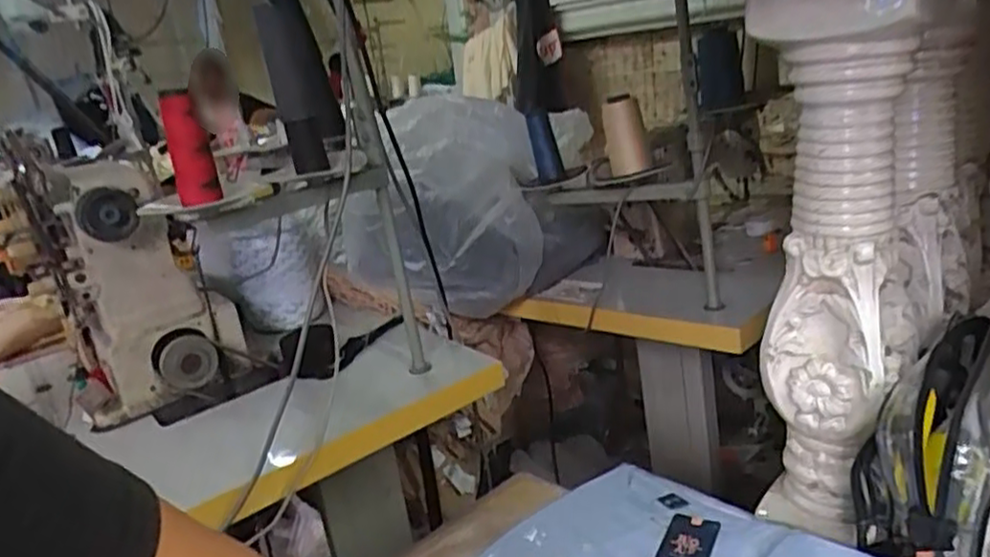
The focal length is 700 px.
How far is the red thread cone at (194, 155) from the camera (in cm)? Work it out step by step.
Edges: (173, 91), (203, 204)
True span ≈ 11.0 cm
Span in the image = √((203 − 173)² + (204 − 91)²) = 117 px
Distance = focal length × true span ÷ span in the image = 700 × 11.0 ÷ 117 = 65.8 cm
